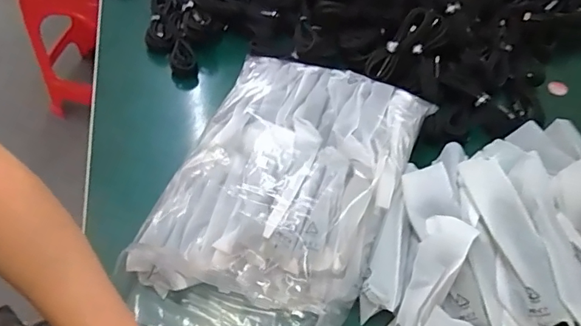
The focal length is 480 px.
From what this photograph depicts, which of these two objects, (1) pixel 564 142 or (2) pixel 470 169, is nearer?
(2) pixel 470 169

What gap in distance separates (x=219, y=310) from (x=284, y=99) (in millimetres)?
219

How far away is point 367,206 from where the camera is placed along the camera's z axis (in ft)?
1.477

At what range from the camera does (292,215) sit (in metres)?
0.408

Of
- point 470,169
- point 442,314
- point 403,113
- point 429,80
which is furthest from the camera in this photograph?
point 429,80

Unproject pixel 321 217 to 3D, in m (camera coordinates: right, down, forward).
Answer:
(0.026, 0.047, 0.408)

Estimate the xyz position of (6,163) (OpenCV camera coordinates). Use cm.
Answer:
(-21.0, 0.1, 36.0)

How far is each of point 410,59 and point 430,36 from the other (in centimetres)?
4.5

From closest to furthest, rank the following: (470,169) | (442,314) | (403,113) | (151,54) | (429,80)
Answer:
(442,314) < (470,169) < (403,113) < (429,80) < (151,54)

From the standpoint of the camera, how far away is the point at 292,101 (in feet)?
1.630

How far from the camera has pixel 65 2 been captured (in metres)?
1.323

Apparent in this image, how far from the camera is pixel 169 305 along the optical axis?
0.427 m

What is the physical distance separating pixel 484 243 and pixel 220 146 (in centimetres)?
26.7

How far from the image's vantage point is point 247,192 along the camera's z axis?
425 millimetres

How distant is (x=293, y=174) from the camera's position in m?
0.436

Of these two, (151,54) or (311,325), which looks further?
(151,54)

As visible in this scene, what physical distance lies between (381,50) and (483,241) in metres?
0.294

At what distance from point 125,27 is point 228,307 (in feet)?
1.456

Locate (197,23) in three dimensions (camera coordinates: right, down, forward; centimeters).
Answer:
(-12.0, -18.0, 63.5)

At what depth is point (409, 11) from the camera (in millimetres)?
616

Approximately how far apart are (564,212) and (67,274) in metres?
0.411

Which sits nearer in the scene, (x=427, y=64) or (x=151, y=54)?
(x=427, y=64)

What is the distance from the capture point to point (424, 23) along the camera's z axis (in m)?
0.613
